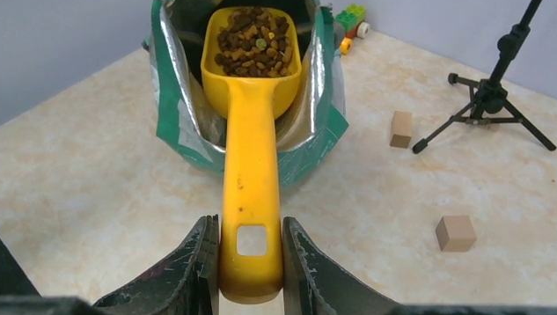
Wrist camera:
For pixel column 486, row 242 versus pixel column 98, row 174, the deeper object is pixel column 98, row 174.
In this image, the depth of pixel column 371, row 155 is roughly 54.2 cm.
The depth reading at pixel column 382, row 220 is 47.0 cm.
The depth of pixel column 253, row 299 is 12.3 cm.
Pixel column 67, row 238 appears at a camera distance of 46.0 cm.
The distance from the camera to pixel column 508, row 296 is 40.3 cm.
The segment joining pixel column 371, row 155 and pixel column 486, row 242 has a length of 17.8 cm.
